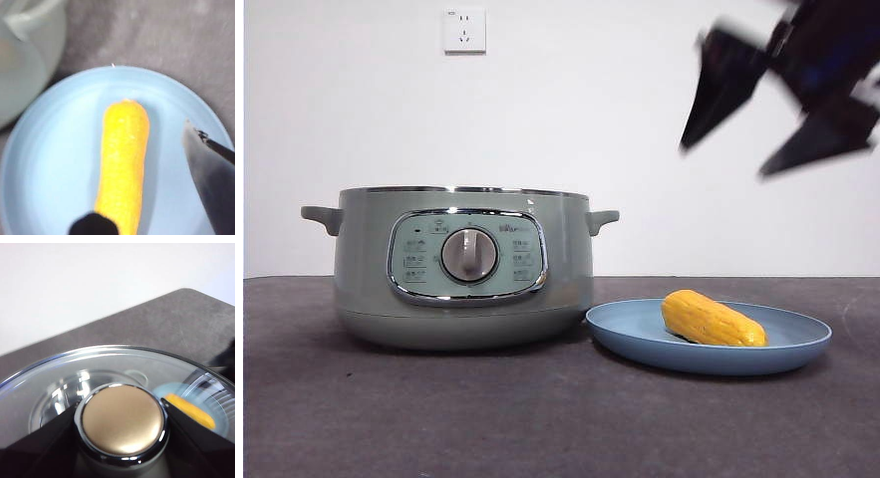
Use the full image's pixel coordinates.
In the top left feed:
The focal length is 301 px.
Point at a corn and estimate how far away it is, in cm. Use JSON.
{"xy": [123, 162], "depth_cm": 24.1}
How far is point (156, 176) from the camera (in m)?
0.262
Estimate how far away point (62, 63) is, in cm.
34.2
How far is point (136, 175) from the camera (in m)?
0.240
